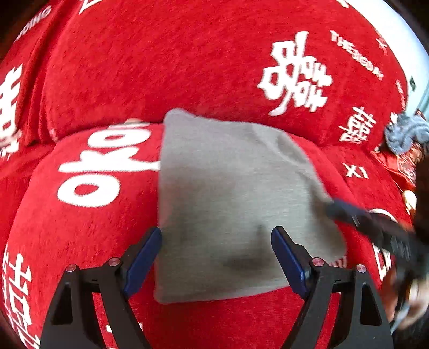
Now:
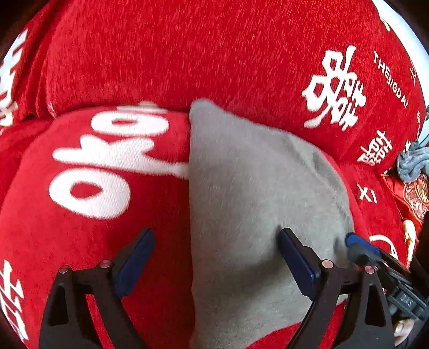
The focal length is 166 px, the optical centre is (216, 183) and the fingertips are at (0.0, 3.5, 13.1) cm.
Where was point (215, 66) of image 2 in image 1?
[178, 80]
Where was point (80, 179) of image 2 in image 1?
[81, 182]
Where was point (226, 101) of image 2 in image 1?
[194, 106]
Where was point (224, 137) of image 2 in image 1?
[193, 138]
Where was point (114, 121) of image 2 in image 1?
[106, 137]
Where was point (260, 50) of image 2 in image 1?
[211, 58]
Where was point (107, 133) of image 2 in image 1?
[101, 147]
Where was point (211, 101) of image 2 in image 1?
[181, 109]
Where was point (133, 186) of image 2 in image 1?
[122, 182]
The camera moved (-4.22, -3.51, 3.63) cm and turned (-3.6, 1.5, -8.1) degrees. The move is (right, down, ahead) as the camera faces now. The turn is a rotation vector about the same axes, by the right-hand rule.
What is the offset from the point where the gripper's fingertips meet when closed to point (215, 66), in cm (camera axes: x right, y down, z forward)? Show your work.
In image 1: (178, 80)
Lens distortion: too large to triangulate
Estimated depth ~ 18.4 cm
Right of the camera ~ -0.1 cm
Down from the camera ~ -15.8 cm
From the fingertips = (right, down, depth) - fingertips = (-0.1, -15.8, 18.4) - (0.0, 3.5, 13.1) = (-0.1, -19.3, 5.3) cm
If I closed now, would that point be between the fingertips? no
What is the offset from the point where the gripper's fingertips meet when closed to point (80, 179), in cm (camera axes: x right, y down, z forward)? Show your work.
In image 1: (81, 182)
Lens distortion: too large to triangulate
Estimated depth ~ 13.7 cm
Right of the camera ~ -14.9 cm
Down from the camera ~ -0.4 cm
From the fingertips = (right, down, depth) - fingertips = (-14.9, -0.4, 13.7) - (0.0, 3.5, 13.1) = (-14.9, -3.9, 0.6) cm
If I closed now, would that point be between the fingertips? no
